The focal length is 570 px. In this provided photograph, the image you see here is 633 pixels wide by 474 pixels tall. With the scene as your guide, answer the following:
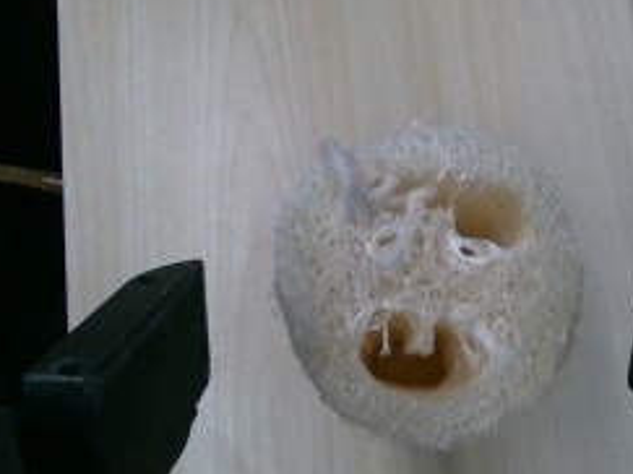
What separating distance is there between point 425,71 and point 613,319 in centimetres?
10.4

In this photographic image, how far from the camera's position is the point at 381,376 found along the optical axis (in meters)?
0.104

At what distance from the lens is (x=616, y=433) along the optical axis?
166 mm

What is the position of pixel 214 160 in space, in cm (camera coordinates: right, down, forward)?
(-3.5, -2.7, 20.3)

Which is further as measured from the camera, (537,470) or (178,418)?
(537,470)

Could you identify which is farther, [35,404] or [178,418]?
[178,418]

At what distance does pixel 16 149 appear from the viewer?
33.3 cm

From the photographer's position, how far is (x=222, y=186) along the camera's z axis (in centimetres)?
20.0

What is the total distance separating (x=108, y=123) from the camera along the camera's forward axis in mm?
212

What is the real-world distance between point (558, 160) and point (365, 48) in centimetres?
7.7

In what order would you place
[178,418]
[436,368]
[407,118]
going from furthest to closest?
1. [407,118]
2. [436,368]
3. [178,418]

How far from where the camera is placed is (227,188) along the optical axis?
200 millimetres

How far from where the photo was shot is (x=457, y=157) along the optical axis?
10.3cm

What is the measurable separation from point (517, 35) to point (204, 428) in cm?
17.0

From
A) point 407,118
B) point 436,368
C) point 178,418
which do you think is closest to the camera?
point 178,418

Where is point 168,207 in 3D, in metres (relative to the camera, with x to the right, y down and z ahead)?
(-0.051, -0.010, 0.202)

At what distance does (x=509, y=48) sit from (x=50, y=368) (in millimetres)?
179

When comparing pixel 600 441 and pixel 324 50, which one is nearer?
pixel 600 441

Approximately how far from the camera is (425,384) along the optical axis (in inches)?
4.17

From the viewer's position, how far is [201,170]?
203 mm

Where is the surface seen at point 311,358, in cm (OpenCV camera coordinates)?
(-0.1, 2.2, 10.3)

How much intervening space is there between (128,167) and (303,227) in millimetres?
124

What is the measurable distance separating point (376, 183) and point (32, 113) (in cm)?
29.3
